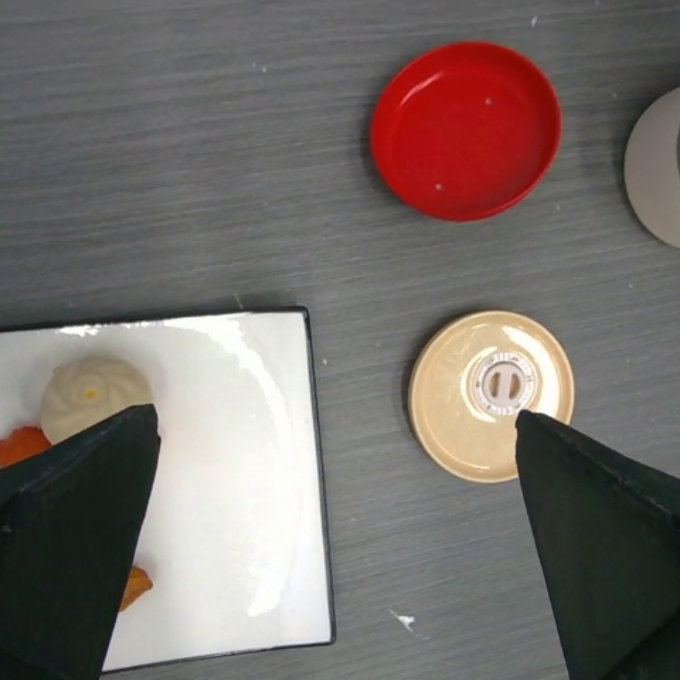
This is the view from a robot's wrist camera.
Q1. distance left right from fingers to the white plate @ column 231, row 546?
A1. left: 6.9 centimeters

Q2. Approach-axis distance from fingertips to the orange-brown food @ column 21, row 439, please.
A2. 10.0 centimeters

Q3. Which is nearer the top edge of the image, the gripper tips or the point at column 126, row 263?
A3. the point at column 126, row 263

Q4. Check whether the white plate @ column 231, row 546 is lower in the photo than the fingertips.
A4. yes

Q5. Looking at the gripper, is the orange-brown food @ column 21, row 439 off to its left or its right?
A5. left

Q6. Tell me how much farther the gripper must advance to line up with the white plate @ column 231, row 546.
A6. 6.7 centimeters

